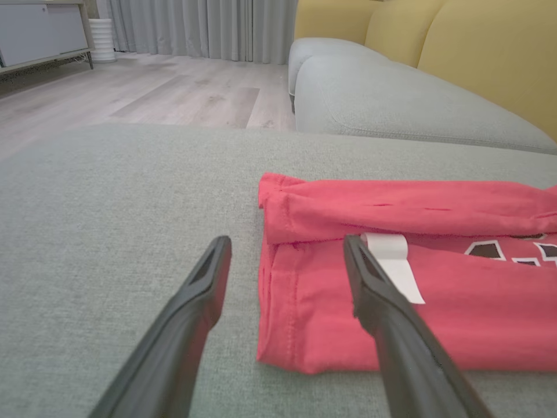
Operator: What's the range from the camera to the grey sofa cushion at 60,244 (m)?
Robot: 0.193 m.
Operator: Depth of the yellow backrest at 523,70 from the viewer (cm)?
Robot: Somewhere near 79.4 cm.
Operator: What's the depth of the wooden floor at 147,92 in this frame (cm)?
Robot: Maybe 191.5 cm.
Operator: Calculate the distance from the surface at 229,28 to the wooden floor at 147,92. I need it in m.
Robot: That's roughly 1.698 m.
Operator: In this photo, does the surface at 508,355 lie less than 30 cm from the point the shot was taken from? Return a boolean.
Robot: True
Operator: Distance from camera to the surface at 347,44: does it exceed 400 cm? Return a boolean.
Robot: False
